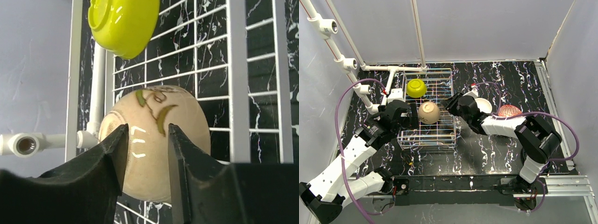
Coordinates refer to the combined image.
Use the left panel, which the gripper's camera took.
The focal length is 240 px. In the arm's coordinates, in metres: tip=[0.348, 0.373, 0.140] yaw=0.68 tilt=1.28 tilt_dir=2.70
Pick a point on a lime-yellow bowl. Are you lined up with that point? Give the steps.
Lime-yellow bowl: pixel (123, 10)
Where the gripper would land, going straight down: (260, 132)
Error right in the image ≈ -0.098 m
Error up in the image ≈ 0.138 m
Image right, in the arm's axes = (cos(yaw), sin(yaw)) = (cos(0.68), sin(0.68)) = (0.778, 0.629)
Image up, in the arm's axes = (-sin(yaw), cos(yaw)) = (-0.629, 0.778)
Move = error right × image right + error up × image up = -0.098 × (0.778, 0.629) + 0.138 × (-0.629, 0.778) = (-0.163, 0.046) m
Target = tip + move = (0.348, 0.373) + (-0.163, 0.046) = (0.185, 0.419) m
Distance to move = √((-0.163)² + 0.046²) = 0.169 m
Lined up (within 0.02 m)? 0.169 ≥ 0.02, so no
